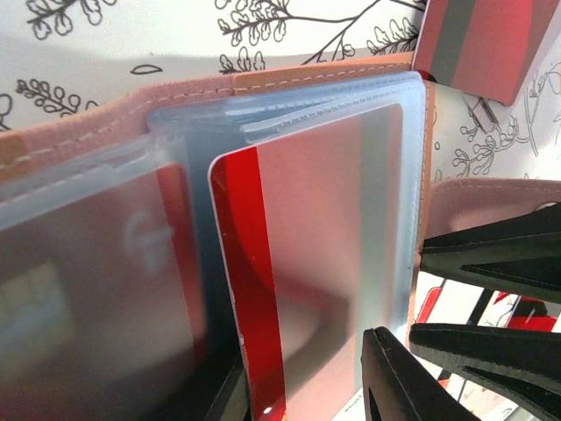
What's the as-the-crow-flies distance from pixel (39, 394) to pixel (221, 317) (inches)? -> Approx. 1.3 inches
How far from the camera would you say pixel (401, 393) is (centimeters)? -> Approx. 6.0 centimeters
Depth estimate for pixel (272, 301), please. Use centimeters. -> Approx. 7.7 centimeters
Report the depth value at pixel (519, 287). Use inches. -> Approx. 4.9 inches
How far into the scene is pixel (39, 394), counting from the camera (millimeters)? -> Approx. 67 millimeters
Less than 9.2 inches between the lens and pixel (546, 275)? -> Yes
